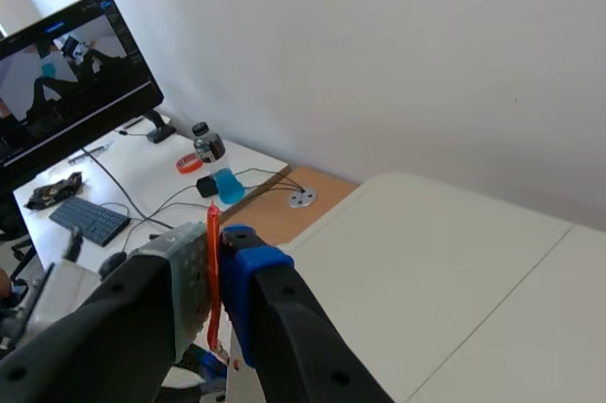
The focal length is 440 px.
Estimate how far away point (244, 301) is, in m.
0.105
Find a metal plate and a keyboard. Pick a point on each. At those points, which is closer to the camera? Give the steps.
Metal plate: at (299, 199), depth ~ 108.4 cm
Keyboard: at (100, 224), depth ~ 130.8 cm
Depths: 108.4 < 130.8
Closer to the camera: metal plate
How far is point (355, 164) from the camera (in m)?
1.003
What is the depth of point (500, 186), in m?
0.717
